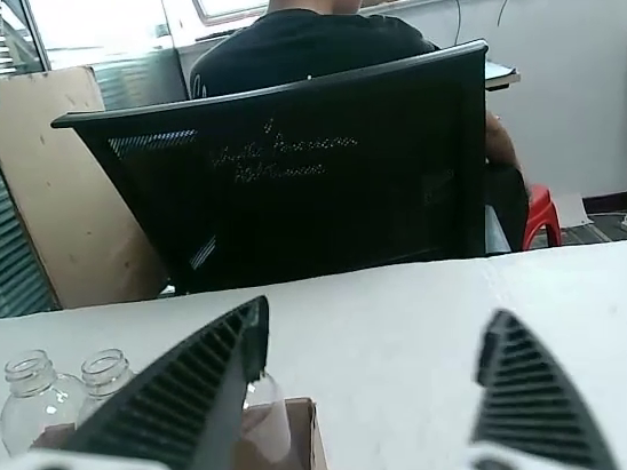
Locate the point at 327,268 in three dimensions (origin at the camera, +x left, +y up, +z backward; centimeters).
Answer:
(-1.8, -4.3, -66.3)

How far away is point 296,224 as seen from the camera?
2.020 feet

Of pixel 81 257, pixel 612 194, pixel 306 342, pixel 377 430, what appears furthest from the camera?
pixel 612 194

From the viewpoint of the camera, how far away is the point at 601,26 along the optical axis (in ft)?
5.079

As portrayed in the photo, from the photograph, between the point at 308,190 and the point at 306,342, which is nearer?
the point at 306,342

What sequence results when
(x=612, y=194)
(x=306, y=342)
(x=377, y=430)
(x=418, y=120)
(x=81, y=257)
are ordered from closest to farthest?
(x=377, y=430) < (x=306, y=342) < (x=418, y=120) < (x=81, y=257) < (x=612, y=194)

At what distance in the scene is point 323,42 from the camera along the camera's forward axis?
0.755 metres

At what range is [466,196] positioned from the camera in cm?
59.2

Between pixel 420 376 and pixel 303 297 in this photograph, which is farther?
pixel 303 297

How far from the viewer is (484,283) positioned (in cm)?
42.7

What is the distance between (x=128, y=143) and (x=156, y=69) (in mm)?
1310

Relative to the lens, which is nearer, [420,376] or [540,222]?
[420,376]

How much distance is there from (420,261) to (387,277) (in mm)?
207

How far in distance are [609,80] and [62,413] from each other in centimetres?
179.9

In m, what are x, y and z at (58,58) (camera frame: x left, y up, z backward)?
(0.624, 0.432, -1.260)

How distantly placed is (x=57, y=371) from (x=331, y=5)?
2.287 ft

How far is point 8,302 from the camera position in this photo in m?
1.027

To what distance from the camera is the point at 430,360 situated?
0.354 metres

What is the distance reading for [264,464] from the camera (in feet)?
0.698

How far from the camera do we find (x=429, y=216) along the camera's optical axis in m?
0.617

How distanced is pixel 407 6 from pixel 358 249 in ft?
4.029

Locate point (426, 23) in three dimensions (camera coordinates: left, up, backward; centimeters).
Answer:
(-35.3, 66.3, -161.8)

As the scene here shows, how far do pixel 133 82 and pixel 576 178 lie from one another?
146.9 centimetres
